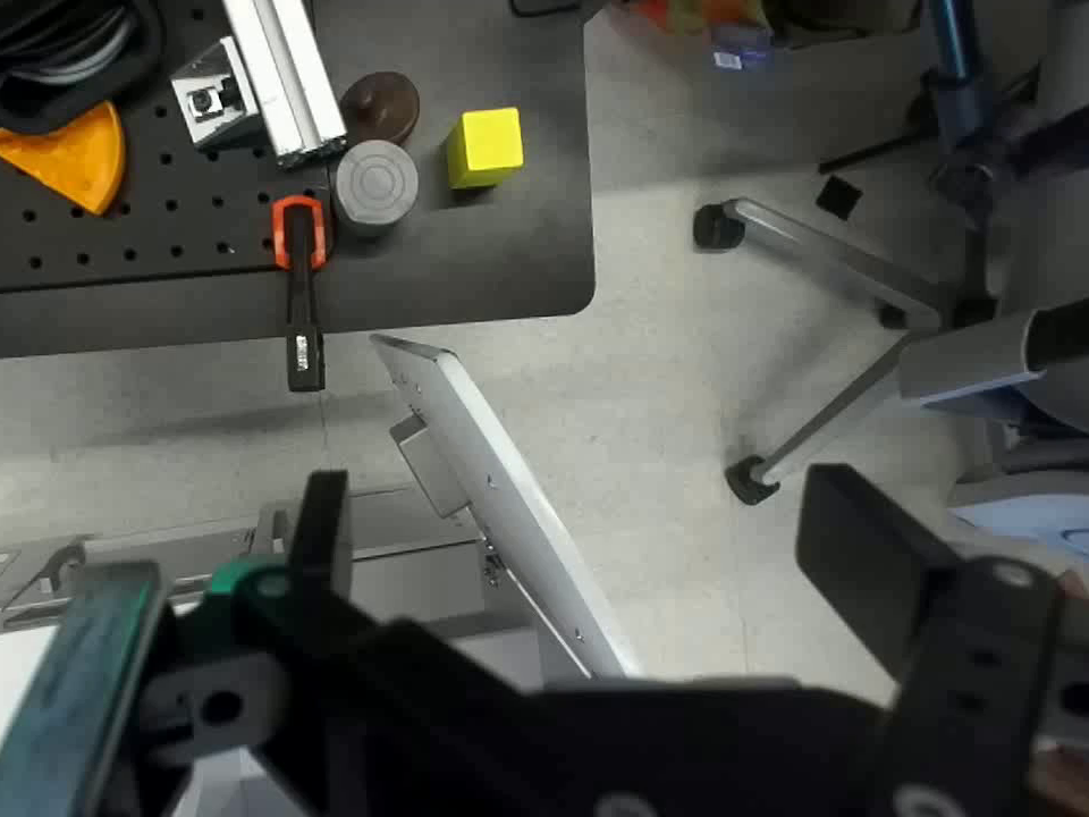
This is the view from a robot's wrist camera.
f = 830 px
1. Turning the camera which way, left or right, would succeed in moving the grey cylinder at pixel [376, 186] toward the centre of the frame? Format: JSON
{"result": "left"}
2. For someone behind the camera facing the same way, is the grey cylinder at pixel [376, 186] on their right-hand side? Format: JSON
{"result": "no"}
